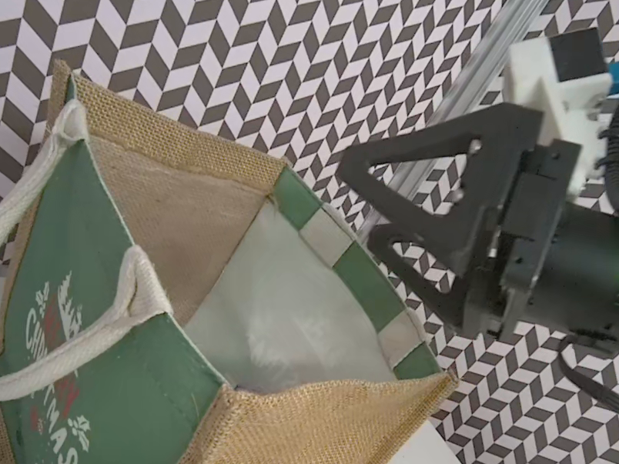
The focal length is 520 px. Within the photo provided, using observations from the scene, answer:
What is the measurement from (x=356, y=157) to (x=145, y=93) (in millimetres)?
309

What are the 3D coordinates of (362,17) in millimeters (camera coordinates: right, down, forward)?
(57, -209, 609)

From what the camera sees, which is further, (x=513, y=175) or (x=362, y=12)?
(x=362, y=12)

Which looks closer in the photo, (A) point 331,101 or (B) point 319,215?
(B) point 319,215

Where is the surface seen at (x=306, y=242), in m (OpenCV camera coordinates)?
(-0.002, 0.011, 0.414)

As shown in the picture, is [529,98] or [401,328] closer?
[529,98]

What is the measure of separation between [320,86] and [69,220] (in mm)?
406

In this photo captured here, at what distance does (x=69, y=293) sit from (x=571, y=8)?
68.0cm

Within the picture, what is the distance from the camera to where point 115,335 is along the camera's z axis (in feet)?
0.692

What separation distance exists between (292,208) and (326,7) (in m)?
0.246

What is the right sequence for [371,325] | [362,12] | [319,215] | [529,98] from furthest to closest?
[362,12], [319,215], [371,325], [529,98]

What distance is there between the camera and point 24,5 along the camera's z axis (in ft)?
1.339

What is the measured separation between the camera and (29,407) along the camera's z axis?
0.303 meters

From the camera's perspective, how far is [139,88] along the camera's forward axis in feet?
1.628

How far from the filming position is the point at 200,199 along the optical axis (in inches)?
15.55

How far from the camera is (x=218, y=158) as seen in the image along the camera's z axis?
385mm

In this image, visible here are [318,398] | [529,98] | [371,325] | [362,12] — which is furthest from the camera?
[362,12]

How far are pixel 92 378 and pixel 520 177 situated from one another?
0.707ft

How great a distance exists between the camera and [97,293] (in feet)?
0.786

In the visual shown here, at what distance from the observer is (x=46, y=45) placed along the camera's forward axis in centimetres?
43.1

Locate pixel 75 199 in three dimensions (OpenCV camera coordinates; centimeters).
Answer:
(-11.9, -1.3, 26.8)

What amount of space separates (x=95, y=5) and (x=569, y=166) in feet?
1.220

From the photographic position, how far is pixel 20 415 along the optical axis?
1.055ft
